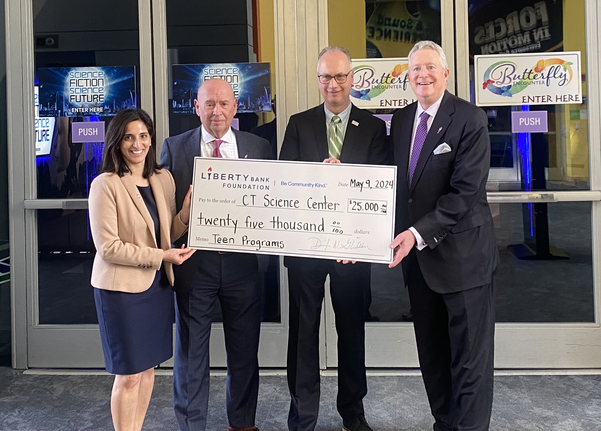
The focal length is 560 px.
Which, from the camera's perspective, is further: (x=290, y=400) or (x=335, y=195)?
(x=290, y=400)

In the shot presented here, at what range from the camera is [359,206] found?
260cm

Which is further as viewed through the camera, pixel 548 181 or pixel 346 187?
pixel 548 181

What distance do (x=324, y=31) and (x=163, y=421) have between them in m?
2.62

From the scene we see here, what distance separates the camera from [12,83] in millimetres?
3914

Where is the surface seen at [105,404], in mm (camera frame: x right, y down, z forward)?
(-1172, 1133, 3389)

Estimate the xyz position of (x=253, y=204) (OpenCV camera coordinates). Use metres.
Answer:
(-0.22, -0.05, 2.69)

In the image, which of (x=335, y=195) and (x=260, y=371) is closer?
(x=335, y=195)

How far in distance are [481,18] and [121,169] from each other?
2.58m

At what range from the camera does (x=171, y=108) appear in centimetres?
385

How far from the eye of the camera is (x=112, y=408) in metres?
2.50

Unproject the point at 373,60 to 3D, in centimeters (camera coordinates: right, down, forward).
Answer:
(48, -102, 371)

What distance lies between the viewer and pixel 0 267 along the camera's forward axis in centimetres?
398

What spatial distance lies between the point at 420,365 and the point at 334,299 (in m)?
0.53

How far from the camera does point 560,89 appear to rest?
11.9ft

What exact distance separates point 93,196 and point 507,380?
9.02ft

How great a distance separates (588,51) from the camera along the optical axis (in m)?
3.63

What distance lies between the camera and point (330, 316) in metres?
3.85

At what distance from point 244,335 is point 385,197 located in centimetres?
100

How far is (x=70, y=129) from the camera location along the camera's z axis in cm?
389

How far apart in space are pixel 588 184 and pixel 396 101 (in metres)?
1.37
